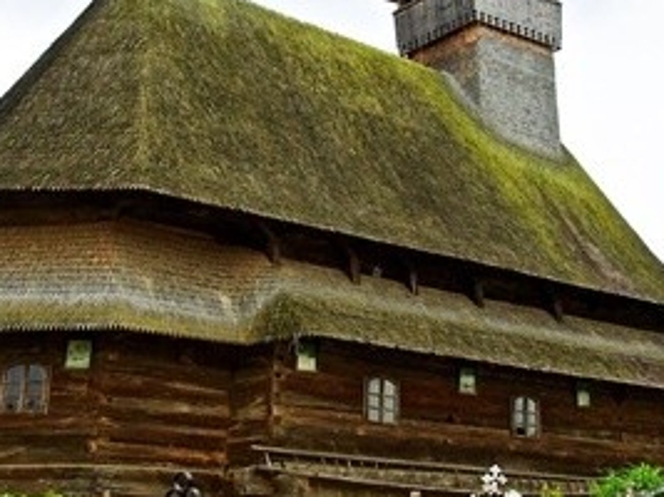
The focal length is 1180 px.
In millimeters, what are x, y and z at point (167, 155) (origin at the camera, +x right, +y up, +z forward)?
(-2566, 1458, 18308)

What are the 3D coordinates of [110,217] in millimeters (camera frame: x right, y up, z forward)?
(-3401, 481, 18039)

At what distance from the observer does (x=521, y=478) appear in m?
21.3

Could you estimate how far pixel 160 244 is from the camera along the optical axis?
18.3m

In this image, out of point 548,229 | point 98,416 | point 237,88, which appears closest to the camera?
point 98,416

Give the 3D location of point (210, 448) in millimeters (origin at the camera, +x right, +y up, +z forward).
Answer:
(-1875, -3055, 18277)

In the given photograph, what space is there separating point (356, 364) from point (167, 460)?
3.62 m

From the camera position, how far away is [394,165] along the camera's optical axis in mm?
23197

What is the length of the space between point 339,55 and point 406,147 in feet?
10.0

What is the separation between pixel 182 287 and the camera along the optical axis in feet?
59.4

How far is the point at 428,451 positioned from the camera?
66.3ft

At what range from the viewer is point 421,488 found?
1916 centimetres

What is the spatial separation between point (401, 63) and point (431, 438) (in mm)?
11081

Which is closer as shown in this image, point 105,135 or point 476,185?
point 105,135

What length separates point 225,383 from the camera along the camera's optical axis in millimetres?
18659

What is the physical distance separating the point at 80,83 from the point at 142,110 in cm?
177

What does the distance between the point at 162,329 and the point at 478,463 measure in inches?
270

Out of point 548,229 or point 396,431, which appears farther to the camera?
point 548,229

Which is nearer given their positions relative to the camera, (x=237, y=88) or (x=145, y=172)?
(x=145, y=172)

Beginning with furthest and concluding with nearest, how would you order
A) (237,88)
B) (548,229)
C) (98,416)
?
1. (548,229)
2. (237,88)
3. (98,416)

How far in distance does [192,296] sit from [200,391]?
146cm

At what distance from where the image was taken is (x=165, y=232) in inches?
728

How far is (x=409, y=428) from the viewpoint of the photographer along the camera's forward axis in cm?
2004
